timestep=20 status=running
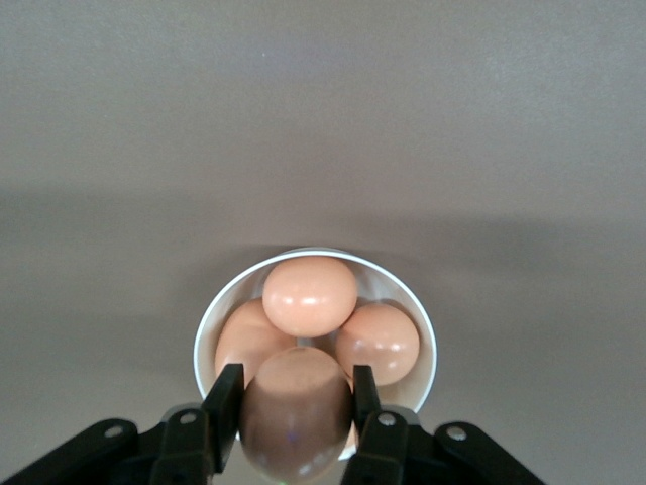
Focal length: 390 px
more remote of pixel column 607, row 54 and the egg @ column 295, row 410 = Pixel column 607, row 54.
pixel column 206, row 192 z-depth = 21.3 cm.
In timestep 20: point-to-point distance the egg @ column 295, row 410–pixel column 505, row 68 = 19.2 cm.
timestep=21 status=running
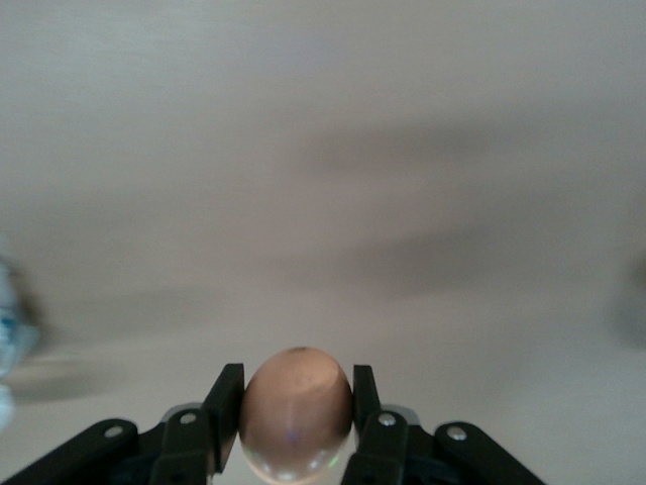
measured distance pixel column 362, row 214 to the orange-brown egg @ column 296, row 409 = 18.4 cm.
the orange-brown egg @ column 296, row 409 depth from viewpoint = 14.1 cm.
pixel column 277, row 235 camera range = 30.4 cm.
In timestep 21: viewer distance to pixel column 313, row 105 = 26.9 cm.
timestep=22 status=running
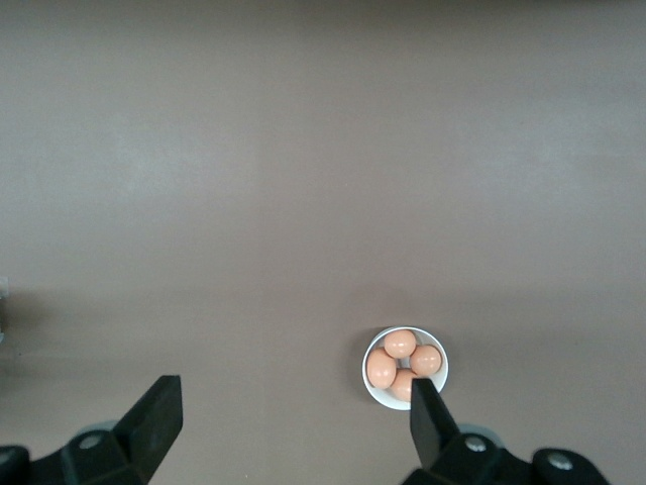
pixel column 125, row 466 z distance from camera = 9.9 cm.
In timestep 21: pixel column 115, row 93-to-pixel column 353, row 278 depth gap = 5.9 cm.
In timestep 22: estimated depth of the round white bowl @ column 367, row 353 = 55.0 cm.
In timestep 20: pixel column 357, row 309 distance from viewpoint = 20.8 cm.
